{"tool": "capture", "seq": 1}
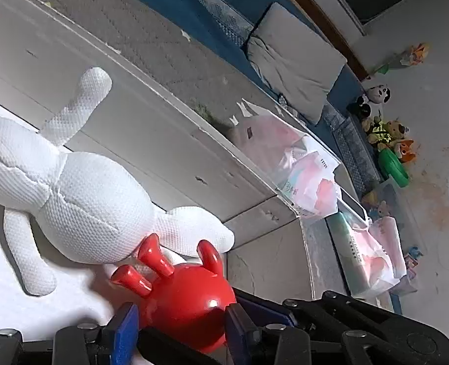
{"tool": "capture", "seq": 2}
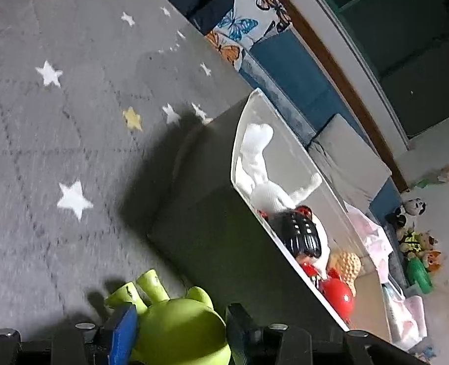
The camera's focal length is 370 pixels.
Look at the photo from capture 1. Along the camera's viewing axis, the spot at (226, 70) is 20.0 inches out.
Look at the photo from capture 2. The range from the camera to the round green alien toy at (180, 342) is 5.7 inches.
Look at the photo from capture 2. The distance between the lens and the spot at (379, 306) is 15.6 inches.
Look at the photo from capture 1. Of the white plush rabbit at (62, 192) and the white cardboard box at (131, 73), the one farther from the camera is the white cardboard box.
